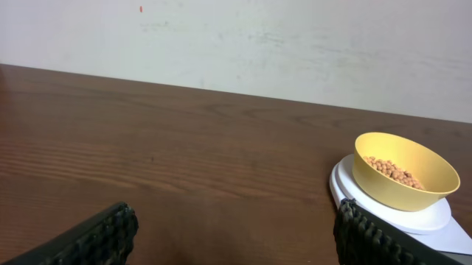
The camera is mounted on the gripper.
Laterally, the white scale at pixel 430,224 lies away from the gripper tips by 223 mm right.
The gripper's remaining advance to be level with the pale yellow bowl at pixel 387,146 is 237 mm.
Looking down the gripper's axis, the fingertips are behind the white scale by 129 mm.
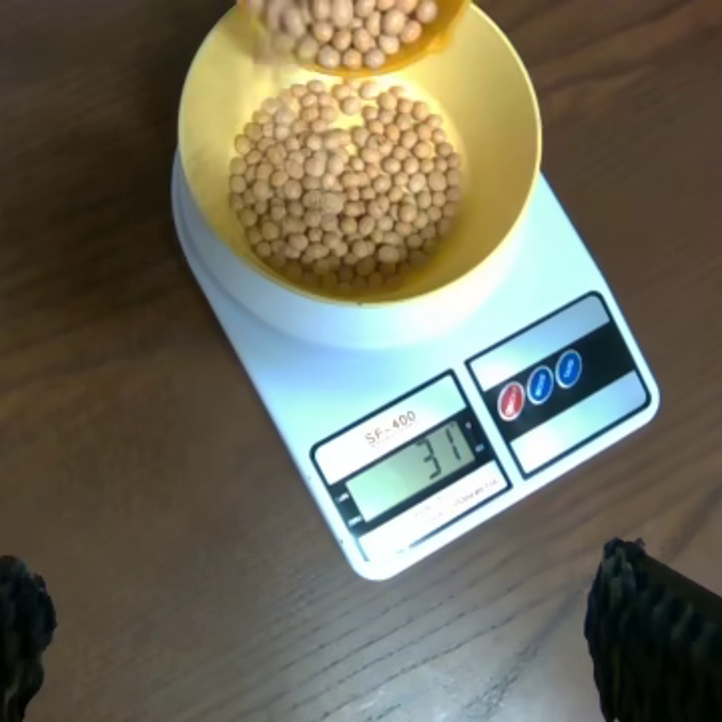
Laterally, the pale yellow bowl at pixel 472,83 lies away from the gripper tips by 56 mm right.
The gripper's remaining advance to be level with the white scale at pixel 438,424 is 155 mm.
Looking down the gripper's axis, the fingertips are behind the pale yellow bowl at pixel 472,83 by 186 mm.
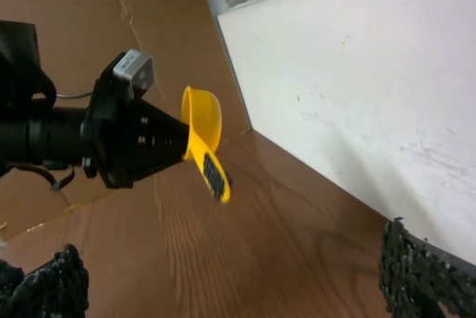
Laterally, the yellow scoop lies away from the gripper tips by 18 mm left.
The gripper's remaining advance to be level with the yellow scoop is 164 mm.
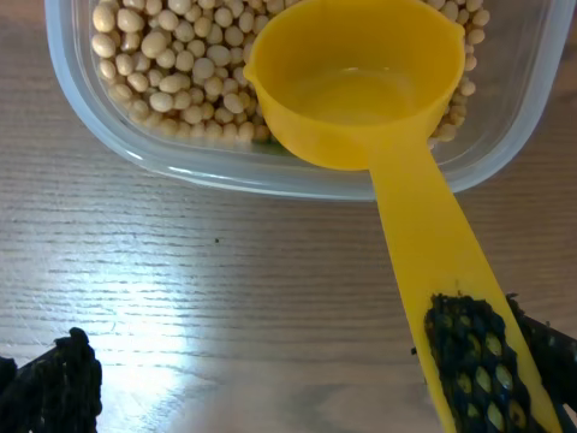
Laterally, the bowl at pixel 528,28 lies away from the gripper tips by 87 mm right.
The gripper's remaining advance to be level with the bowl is 77 mm.
